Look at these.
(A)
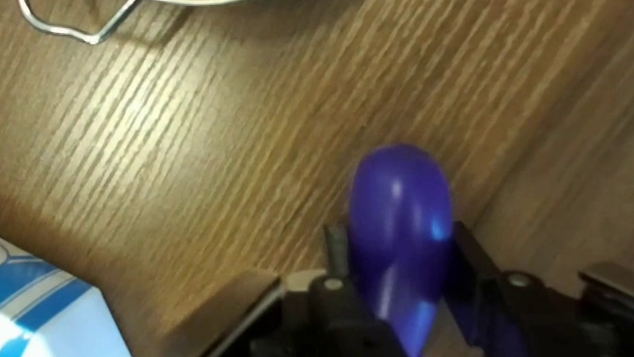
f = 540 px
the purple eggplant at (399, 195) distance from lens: 14.8 centimeters.
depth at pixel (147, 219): 18.6 centimeters.
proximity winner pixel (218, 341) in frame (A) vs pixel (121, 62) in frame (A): Pixel (218, 341) in frame (A).
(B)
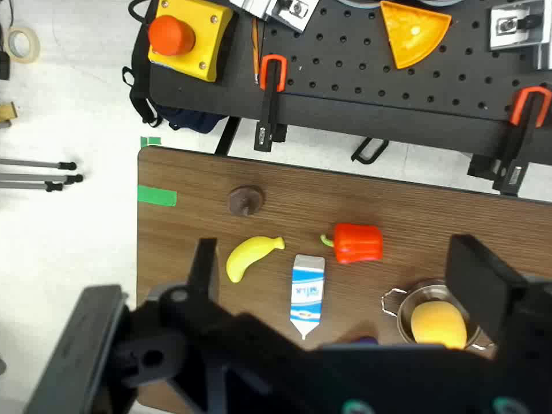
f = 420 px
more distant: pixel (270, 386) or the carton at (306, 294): The carton at (306, 294).
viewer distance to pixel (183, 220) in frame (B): 60.2 centimeters.
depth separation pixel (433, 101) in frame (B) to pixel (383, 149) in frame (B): 67.9 centimeters.
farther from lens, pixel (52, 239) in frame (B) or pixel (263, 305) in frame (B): Pixel (52, 239) in frame (B).
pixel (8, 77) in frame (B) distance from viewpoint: 137.1 centimeters.
